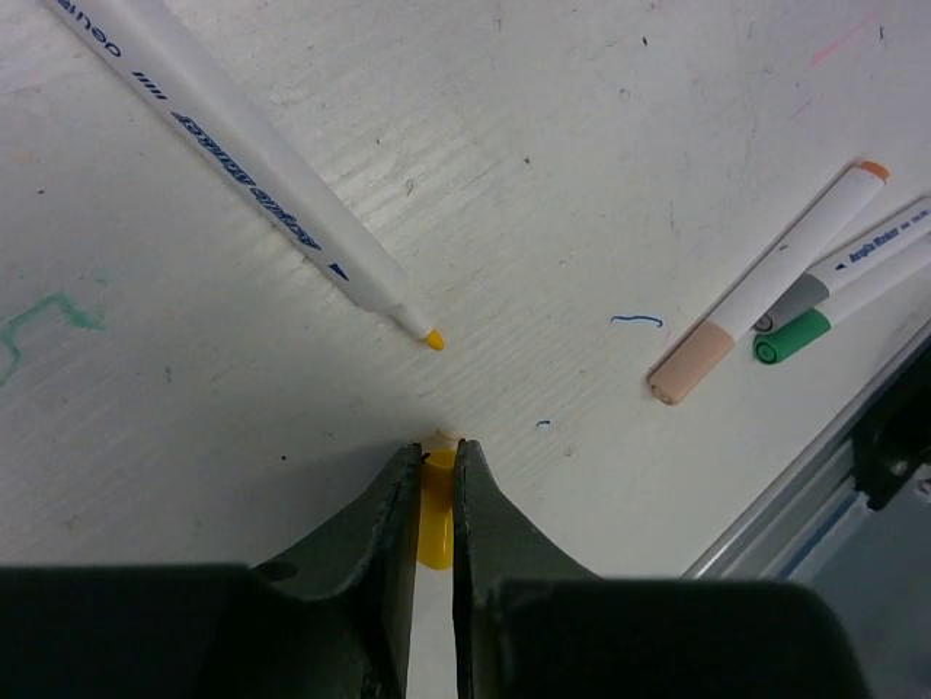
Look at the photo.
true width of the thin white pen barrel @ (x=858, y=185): 1.3 centimeters
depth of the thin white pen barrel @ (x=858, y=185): 20.6 centimeters
